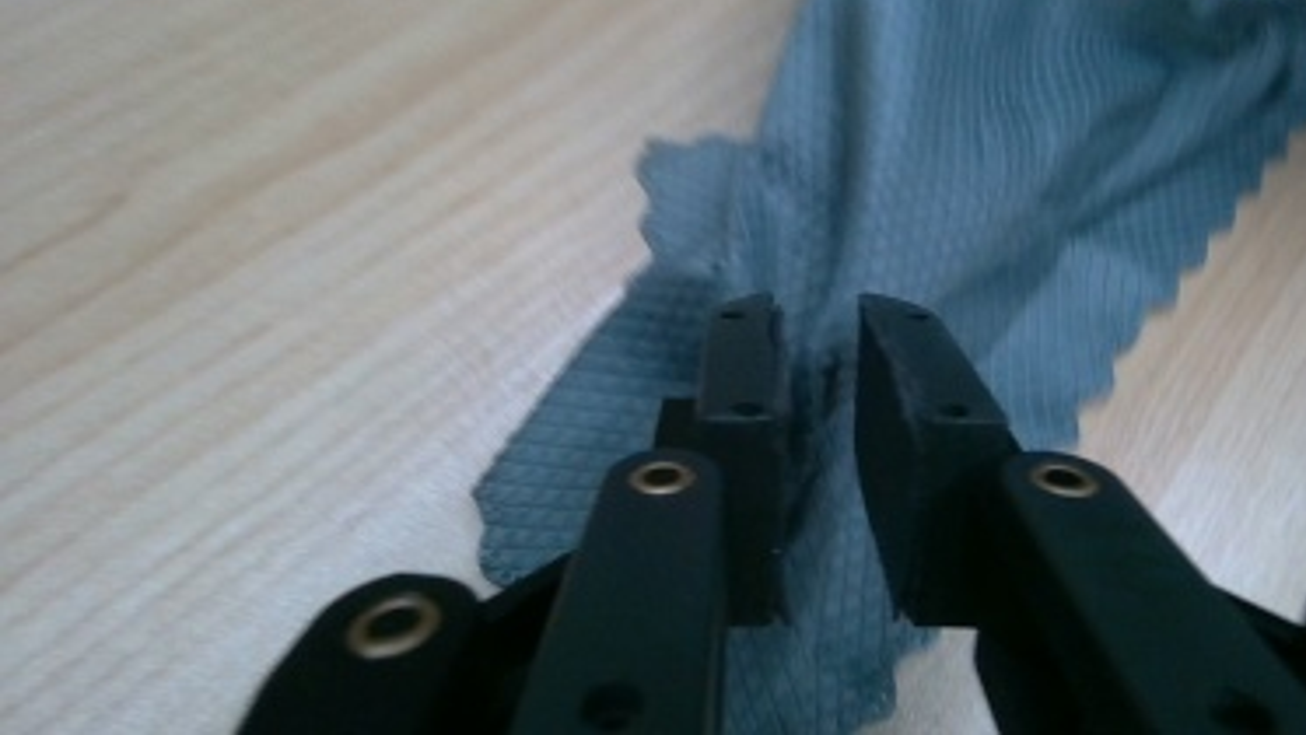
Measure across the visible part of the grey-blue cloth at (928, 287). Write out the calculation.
True span ≈ 8.2 cm
Edges: (727, 141), (1084, 401)
Span in pixels = √((1084 - 727)² + (401 - 141)²) = 442 px
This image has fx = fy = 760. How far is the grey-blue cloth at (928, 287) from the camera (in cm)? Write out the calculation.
Depth = focal length · true span / span in pixels = 760 · 8.2 / 442 = 14.1 cm
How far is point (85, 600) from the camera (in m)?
0.108
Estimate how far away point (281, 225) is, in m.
0.141
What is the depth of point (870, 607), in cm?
9.7
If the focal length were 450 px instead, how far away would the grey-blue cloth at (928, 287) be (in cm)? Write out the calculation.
Depth = focal length · true span / span in pixels = 450 · 8.2 / 442 = 8.3 cm
